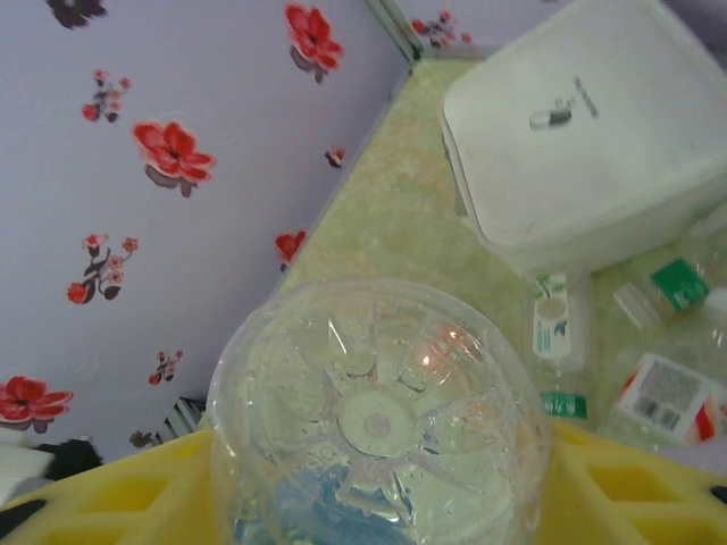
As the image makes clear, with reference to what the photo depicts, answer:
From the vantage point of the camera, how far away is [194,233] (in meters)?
0.671

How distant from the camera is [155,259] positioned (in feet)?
2.128

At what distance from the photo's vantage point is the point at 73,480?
0.228 ft

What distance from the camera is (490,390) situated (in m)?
0.095

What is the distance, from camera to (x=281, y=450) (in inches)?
3.44

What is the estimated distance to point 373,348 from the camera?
102 millimetres

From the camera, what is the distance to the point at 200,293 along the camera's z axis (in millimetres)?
714

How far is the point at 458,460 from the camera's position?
3.41 inches

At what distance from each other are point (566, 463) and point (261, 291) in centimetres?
74.7

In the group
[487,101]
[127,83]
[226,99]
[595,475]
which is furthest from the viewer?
[226,99]

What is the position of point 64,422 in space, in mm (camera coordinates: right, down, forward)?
(-451, 223, 653)

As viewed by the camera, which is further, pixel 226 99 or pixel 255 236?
pixel 255 236

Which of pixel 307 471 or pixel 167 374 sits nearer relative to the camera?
pixel 307 471

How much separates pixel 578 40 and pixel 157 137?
0.519 meters

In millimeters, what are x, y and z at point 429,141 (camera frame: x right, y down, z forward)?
(92, -191, 640)

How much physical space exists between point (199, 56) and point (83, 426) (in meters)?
0.573

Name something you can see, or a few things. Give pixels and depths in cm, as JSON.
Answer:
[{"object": "white box", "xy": [591, 159], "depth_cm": 38.6}]

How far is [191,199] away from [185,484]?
64.1 centimetres
